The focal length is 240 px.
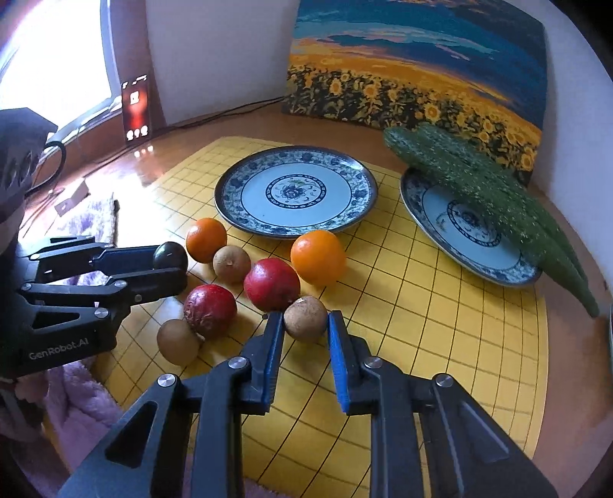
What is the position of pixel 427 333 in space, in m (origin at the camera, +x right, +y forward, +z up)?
(0.077, 0.131, -0.049)

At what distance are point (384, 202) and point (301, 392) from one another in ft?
0.580

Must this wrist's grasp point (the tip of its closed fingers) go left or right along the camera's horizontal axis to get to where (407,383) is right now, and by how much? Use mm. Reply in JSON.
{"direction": "right", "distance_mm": 32}

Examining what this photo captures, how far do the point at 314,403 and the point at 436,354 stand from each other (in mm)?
79

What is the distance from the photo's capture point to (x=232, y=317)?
0.121 m

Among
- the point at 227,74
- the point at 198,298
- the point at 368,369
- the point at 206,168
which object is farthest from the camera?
the point at 227,74

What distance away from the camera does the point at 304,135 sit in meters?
0.321

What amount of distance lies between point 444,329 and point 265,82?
550 millimetres

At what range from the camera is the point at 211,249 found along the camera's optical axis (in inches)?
5.89

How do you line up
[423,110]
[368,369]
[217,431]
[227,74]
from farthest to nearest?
[227,74], [423,110], [368,369], [217,431]

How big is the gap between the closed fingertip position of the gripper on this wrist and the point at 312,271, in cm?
2.9

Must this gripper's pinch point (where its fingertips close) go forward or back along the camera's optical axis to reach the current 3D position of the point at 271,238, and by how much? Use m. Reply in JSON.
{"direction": "forward", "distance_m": 0.038}

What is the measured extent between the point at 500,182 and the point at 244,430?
11.47 inches

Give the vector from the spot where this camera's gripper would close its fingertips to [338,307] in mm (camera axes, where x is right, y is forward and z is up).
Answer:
(19, 16, 5)

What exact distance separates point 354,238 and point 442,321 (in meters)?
0.092

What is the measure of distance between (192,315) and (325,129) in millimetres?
337

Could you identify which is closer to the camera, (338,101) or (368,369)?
(368,369)

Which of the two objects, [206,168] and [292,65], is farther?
[292,65]

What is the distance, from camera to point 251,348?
88 mm

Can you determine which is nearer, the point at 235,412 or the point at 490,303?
the point at 235,412

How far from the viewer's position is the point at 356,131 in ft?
1.103

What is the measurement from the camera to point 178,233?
0.614ft

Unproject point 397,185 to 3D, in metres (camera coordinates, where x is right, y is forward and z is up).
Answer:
(0.096, 0.231, 0.076)

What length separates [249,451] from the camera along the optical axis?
8.9 centimetres

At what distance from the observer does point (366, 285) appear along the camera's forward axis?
0.155 m

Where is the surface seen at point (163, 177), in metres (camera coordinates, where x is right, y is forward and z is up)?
(-0.187, 0.254, 0.105)

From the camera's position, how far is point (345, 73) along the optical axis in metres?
0.315
